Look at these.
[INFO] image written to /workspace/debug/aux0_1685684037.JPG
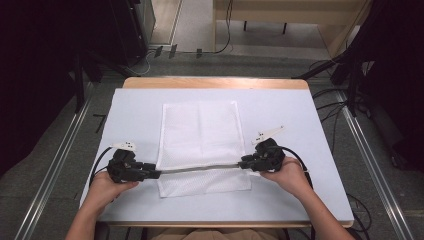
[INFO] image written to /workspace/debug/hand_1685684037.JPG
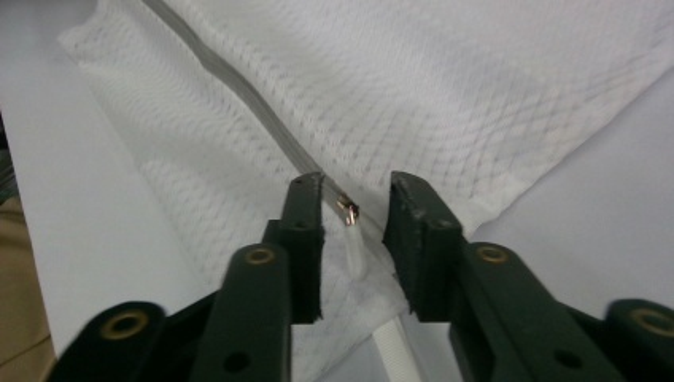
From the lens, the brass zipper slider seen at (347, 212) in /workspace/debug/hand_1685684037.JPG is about 126 millimeters away.
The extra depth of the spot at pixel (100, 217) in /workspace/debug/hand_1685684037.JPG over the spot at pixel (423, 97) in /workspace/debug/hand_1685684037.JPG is 26 millimeters.
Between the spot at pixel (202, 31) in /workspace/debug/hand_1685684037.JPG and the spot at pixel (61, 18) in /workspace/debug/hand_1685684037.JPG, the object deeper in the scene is the spot at pixel (61, 18) in /workspace/debug/hand_1685684037.JPG.
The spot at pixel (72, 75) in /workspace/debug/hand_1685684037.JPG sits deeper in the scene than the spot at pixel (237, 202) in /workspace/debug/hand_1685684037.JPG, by 80 millimeters.
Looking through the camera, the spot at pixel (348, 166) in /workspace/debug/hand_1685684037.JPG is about 129 millimeters away.
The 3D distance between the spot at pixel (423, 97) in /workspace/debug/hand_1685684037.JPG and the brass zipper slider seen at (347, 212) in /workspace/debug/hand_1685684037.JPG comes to 72 millimeters.
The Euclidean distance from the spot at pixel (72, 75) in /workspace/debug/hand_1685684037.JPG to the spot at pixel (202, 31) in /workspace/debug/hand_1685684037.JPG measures 126 millimeters.
